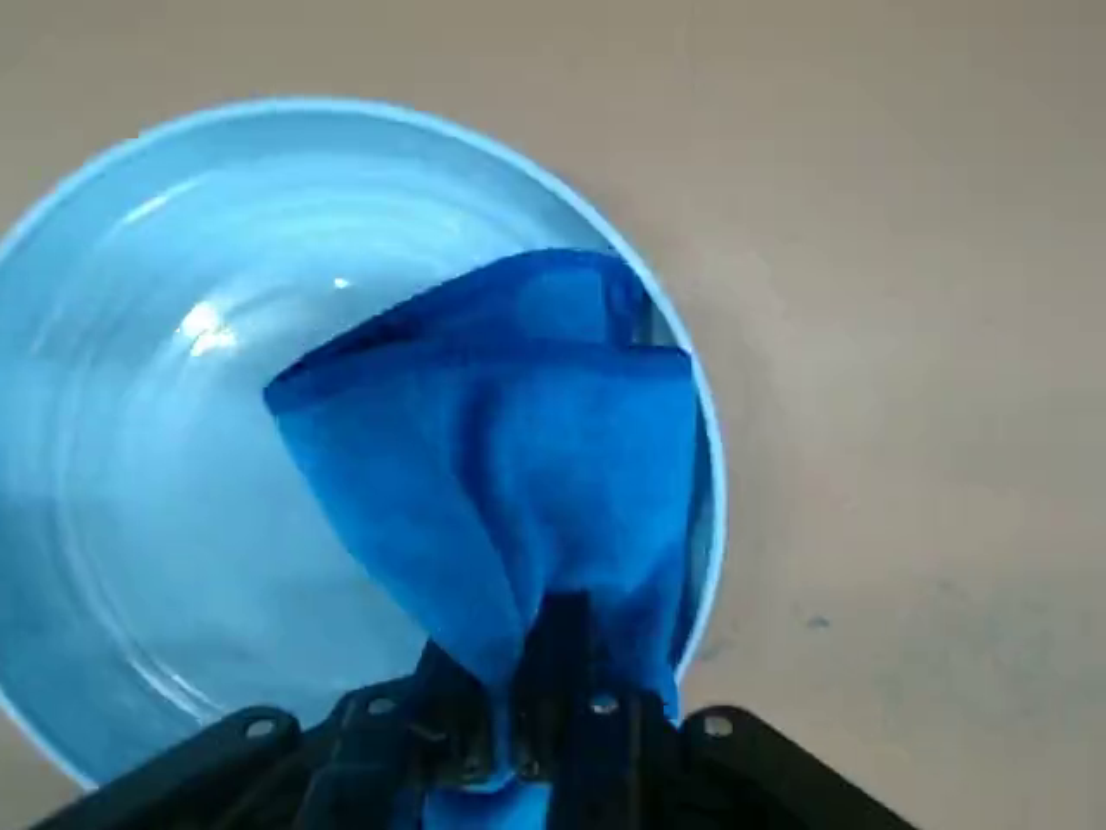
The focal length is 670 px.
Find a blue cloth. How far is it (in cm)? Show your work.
Pixel: (489, 440)
Opposite edges: (387, 587), (695, 414)
Apparent size = √((695 − 387)² + (587 − 414)²) = 353 px
True size ≈ 7.6 cm
Depth = focal length × true size / apparent size = 670 × 7.6 / 353 = 14.4 cm
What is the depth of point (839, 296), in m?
0.188
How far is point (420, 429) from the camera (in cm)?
13.5
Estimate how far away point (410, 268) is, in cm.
17.7
